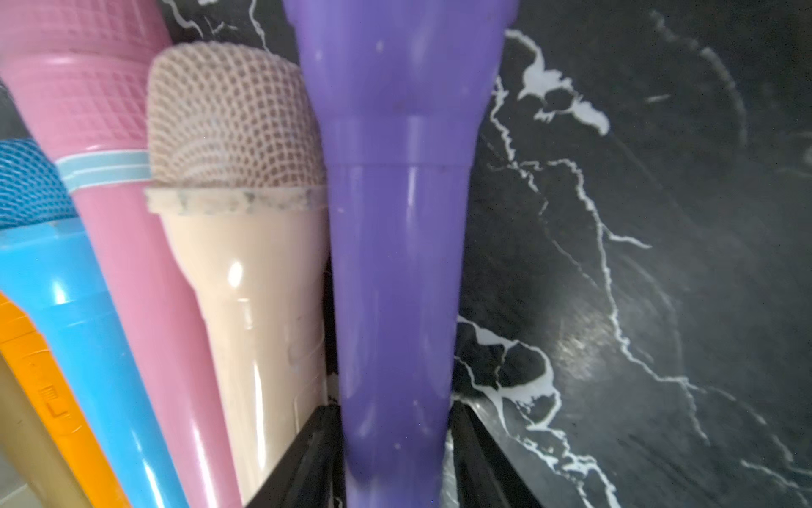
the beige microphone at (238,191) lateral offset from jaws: left: 41 mm
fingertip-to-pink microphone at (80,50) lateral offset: left: 95 mm
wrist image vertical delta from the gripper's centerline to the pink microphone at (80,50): up: 101 mm
